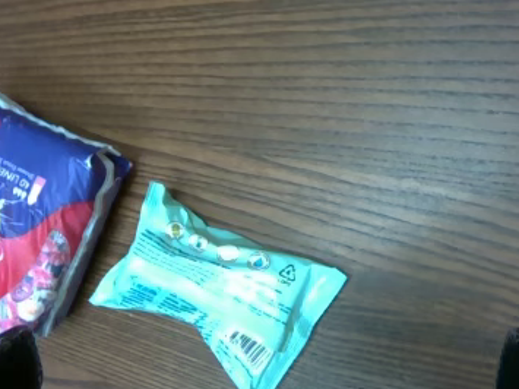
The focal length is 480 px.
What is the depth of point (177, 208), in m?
0.293
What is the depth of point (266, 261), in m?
0.267
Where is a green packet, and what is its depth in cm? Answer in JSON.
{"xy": [198, 275], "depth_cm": 26.4}
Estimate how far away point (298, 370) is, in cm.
27.3
